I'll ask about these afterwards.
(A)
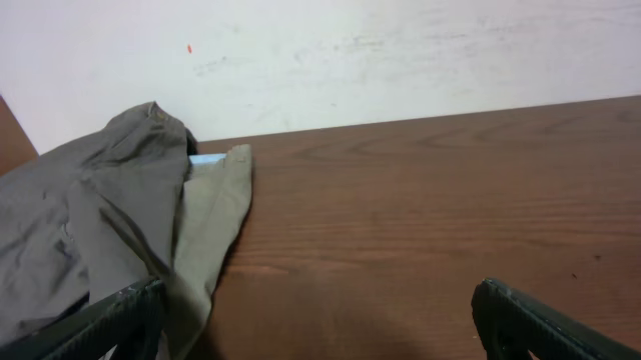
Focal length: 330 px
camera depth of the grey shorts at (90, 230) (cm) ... 23.4
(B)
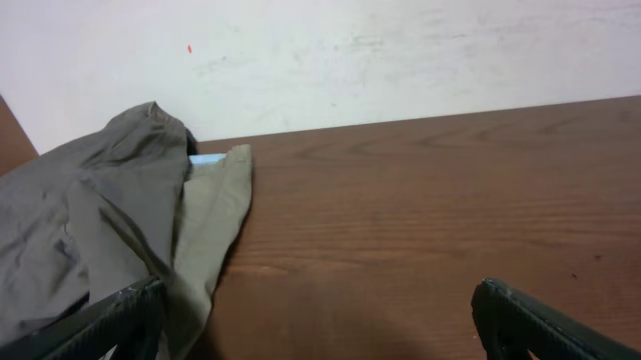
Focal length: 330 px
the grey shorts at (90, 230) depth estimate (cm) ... 23.4
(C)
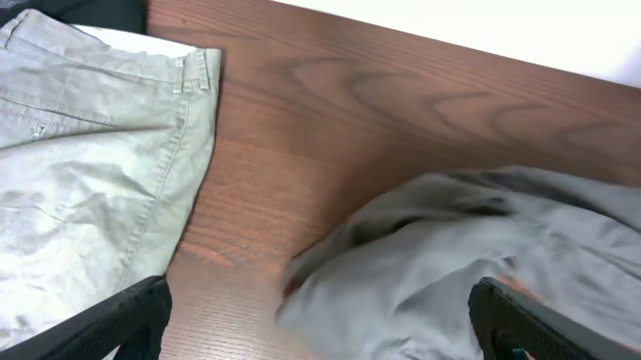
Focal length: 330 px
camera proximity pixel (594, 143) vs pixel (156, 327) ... pixel (156, 327)
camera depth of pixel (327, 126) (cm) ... 41.6
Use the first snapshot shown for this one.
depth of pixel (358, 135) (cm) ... 57.5
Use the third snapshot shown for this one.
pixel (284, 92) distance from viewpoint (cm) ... 41.8
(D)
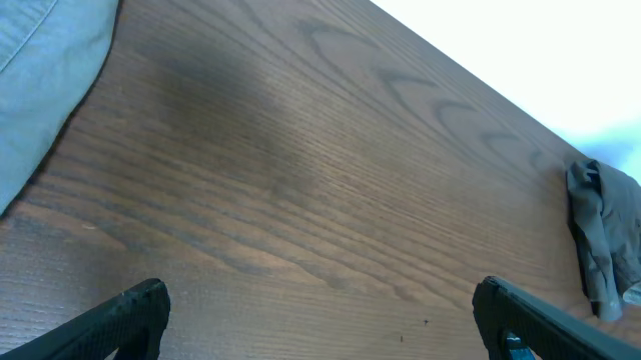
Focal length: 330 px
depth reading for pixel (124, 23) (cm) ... 24.8
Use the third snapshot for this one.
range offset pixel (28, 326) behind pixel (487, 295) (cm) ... 20.9
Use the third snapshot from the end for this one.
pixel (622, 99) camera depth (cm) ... 59.5
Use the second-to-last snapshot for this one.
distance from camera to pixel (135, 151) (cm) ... 34.2
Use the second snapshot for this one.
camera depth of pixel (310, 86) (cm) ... 57.8
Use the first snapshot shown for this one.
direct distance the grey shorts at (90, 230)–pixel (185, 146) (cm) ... 29.5
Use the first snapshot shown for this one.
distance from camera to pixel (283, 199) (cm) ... 43.1
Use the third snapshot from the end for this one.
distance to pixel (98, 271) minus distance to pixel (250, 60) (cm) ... -34.5
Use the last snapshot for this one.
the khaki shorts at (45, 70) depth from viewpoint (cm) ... 19.8
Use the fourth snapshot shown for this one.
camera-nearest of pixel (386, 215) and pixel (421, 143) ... pixel (386, 215)
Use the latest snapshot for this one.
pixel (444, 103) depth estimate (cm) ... 45.6
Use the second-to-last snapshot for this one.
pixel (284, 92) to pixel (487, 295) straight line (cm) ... 37.2
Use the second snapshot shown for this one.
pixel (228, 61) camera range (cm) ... 55.1
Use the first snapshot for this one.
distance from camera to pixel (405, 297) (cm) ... 28.5
